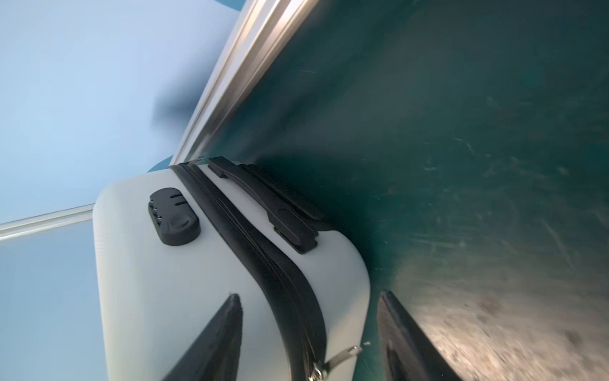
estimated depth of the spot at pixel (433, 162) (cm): 18.4
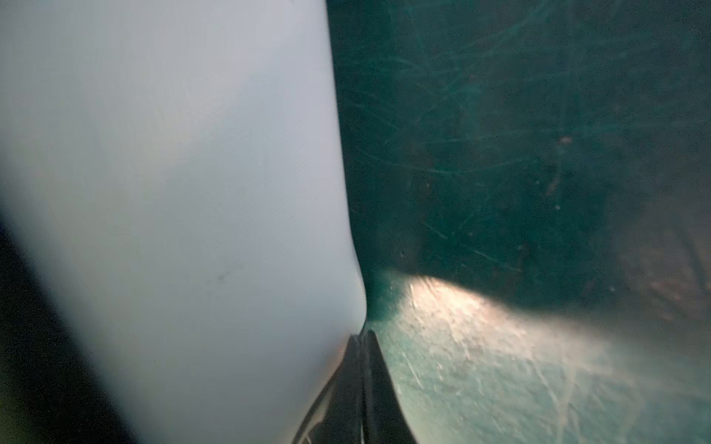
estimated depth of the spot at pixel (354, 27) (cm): 8.7
